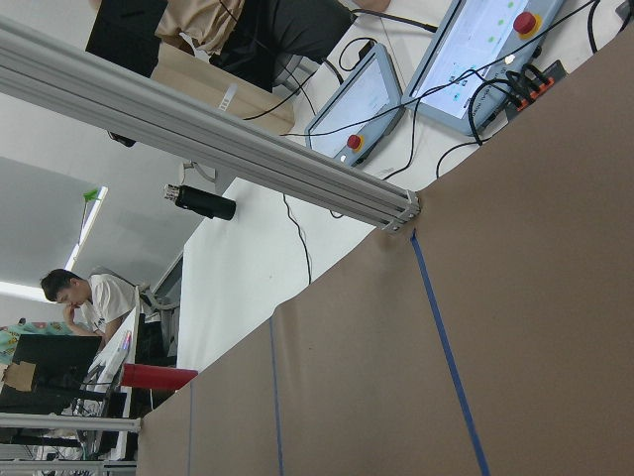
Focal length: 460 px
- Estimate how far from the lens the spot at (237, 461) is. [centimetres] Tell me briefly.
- Roughly 90.2 cm.
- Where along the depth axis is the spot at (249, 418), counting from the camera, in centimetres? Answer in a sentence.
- I'd say 90.2 cm.
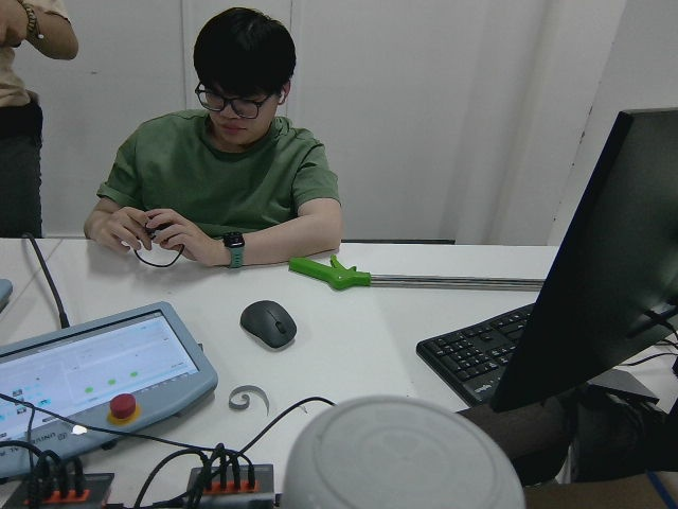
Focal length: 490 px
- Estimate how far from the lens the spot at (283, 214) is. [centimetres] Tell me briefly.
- Roughly 110.8 cm.
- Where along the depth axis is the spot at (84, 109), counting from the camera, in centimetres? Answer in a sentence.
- I'd say 199.2 cm.
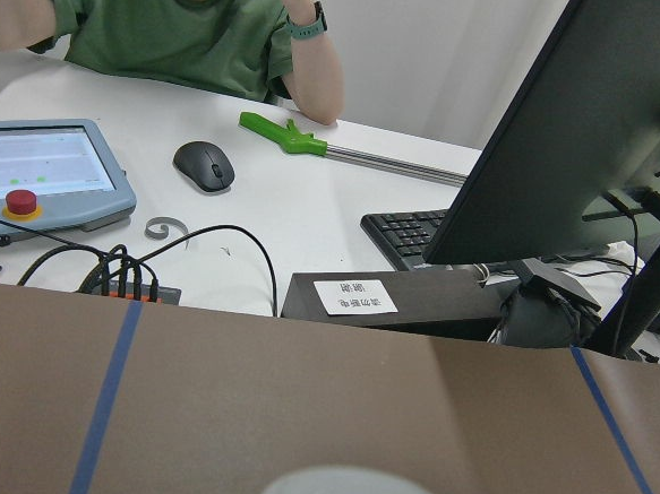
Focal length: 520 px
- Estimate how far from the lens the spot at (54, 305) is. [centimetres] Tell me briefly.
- Roughly 38.5 cm.
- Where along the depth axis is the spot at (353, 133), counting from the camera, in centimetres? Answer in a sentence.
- I'd say 102.5 cm.
